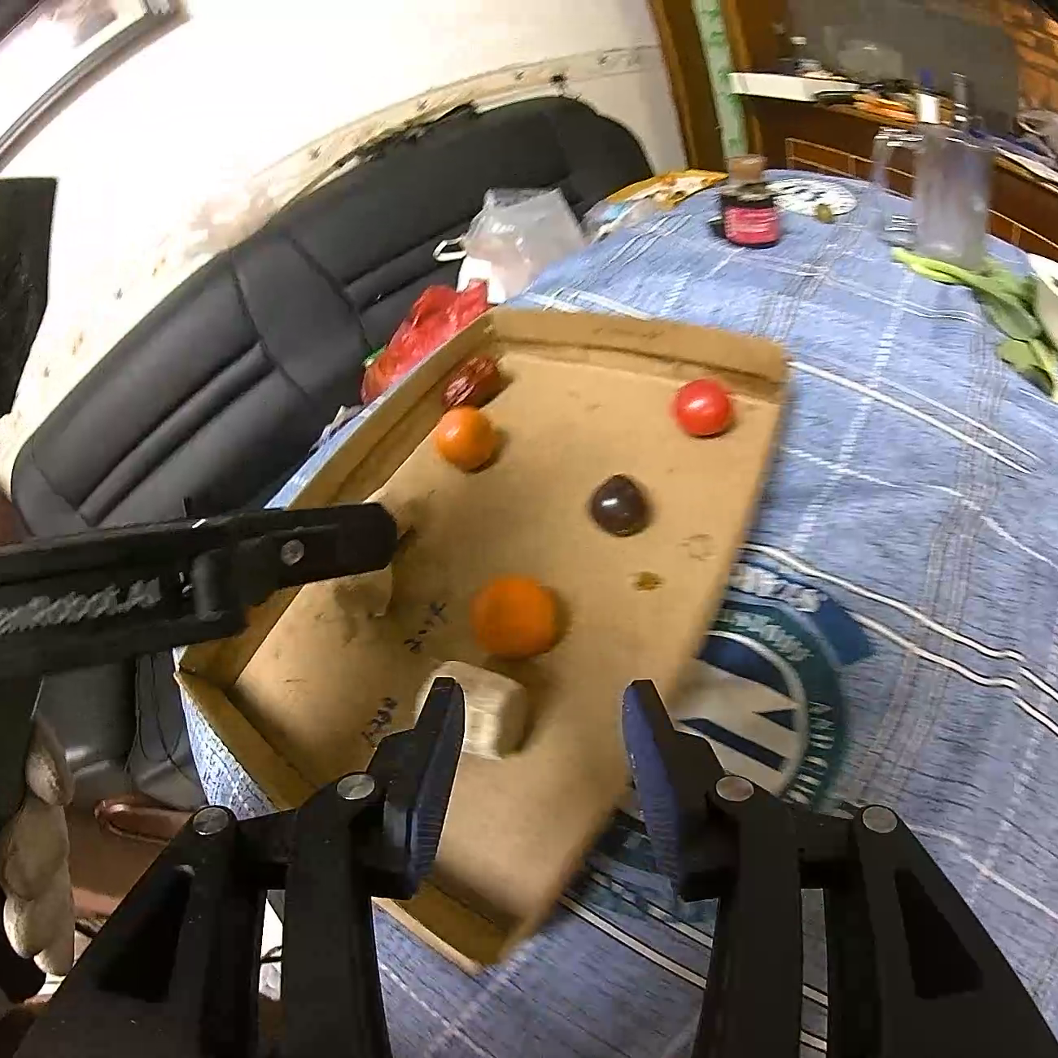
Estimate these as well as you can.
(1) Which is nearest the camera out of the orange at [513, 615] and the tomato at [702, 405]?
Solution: orange
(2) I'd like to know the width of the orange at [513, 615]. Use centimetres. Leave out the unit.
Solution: 3.4
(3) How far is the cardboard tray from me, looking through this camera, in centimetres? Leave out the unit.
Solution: 21.5
